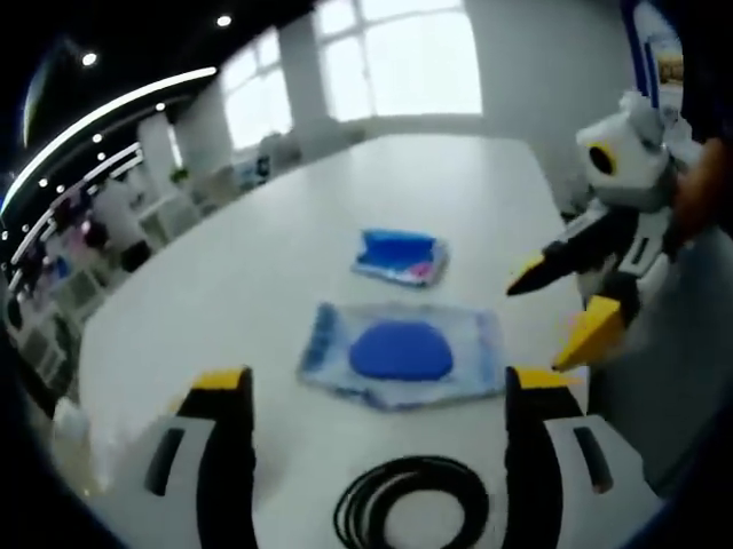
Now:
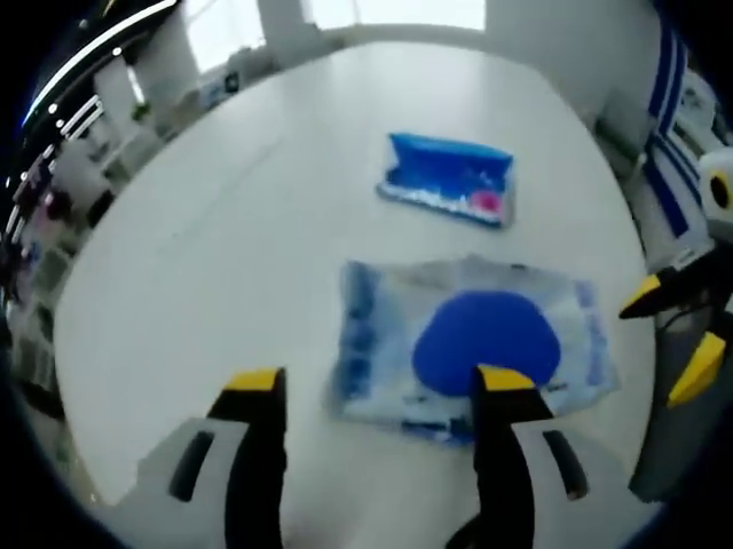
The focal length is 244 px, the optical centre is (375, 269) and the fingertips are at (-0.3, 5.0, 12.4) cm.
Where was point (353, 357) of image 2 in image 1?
[315, 349]
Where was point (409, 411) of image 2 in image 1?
[342, 382]
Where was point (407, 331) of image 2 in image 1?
[348, 340]
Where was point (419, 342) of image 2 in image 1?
[353, 345]
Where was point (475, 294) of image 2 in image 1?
[393, 322]
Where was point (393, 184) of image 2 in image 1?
[361, 264]
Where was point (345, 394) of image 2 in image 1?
[307, 368]
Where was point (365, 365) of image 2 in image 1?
[321, 355]
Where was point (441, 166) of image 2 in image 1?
[393, 249]
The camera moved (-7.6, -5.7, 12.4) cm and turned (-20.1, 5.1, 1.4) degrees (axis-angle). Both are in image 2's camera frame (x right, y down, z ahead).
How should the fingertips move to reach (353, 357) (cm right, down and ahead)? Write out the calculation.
Same point in image 1: (315, 349)
Lens distortion: small
Corrected for the turn = (315, 349) rotated by (20.1, -5.1, -1.4) degrees = (296, 263)
Parallax in y = 263 - 357 = -94 px
Pixels from centre = 263 - 269 = -6 px
Depth = (focal length * move down - pixels from centre * move ahead) / parallax = (244 * (-5.7) - (-6) * 12.4) / (-94) = (-1390.8 - (-74.4)) / (-94) = -1316.4 / (-94) = 14.0 cm
Right of the camera: about -1.3 cm
Down from the camera: about 5.3 cm
Offset = (right, down, depth) - fingertips = (-1.3, 5.3, 14.0) - (-0.3, 5.0, 12.4) = (-1.0, 0.3, 1.6) cm
Between the fingers? no
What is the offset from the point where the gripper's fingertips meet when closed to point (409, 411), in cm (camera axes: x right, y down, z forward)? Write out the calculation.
Same point in image 1: (342, 382)
Lens distortion: large, but it mostly cancels out here
Corrected for the turn = (342, 382) rotated by (20.1, -5.1, -1.4) degrees = (325, 291)
Parallax in y = 291 - 411 = -120 px
Pixels from centre = 291 - 269 = 22 px
Depth = (focal length * move down - pixels from centre * move ahead) / parallax = (244 * (-5.7) - 22 * 12.4) / (-120) = (-1390.8 - 272.8) / (-120) = -1663.6 / (-120) = 13.9 cm
Right of the camera: about 2.2 cm
Down from the camera: about 9.3 cm
Offset = (right, down, depth) - fingertips = (2.2, 9.3, 13.9) - (-0.3, 5.0, 12.4) = (2.5, 4.3, 1.5) cm
Between the fingers? no
